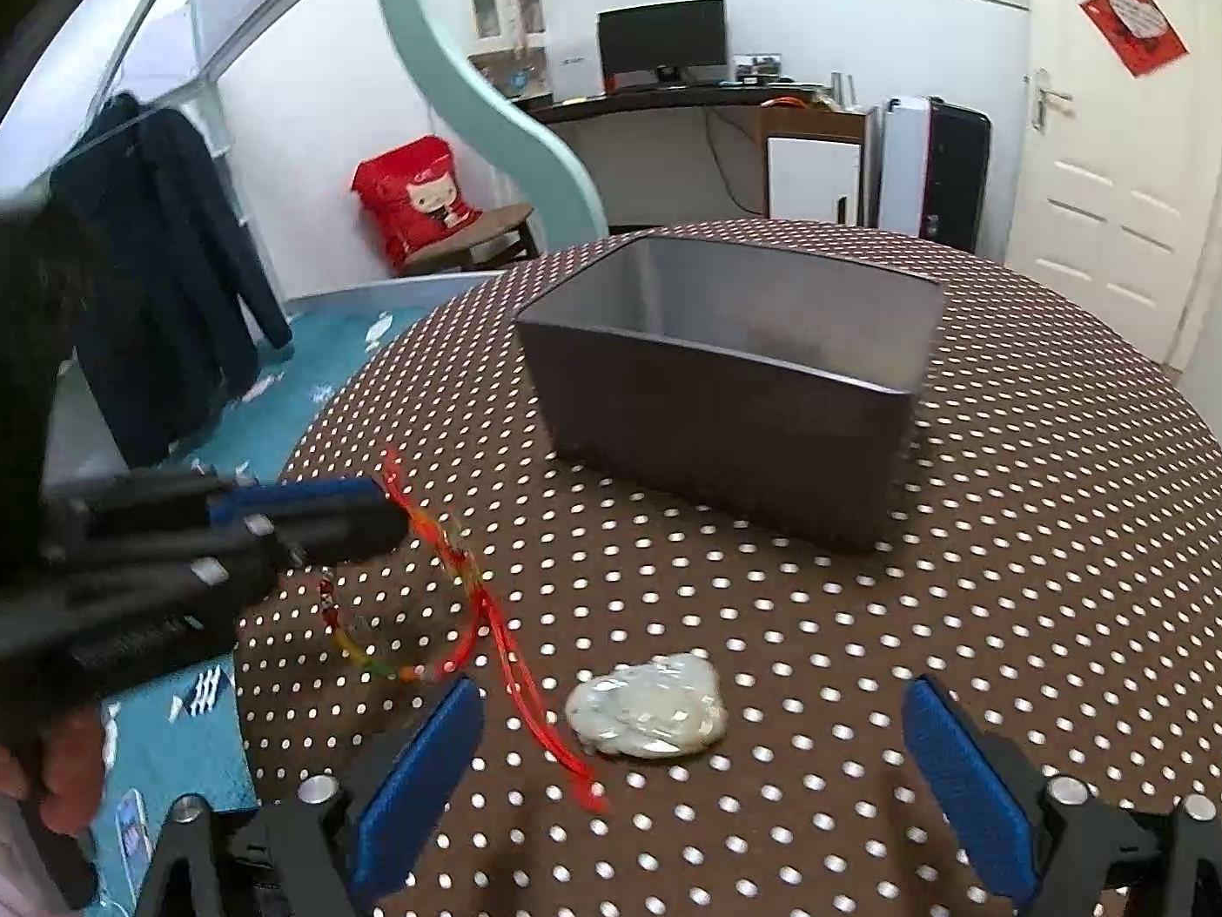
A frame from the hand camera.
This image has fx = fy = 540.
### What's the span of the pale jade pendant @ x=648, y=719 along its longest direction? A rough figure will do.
4 centimeters

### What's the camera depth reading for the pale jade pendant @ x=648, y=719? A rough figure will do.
14 centimeters

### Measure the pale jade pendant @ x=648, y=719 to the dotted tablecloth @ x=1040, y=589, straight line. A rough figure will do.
14 centimeters

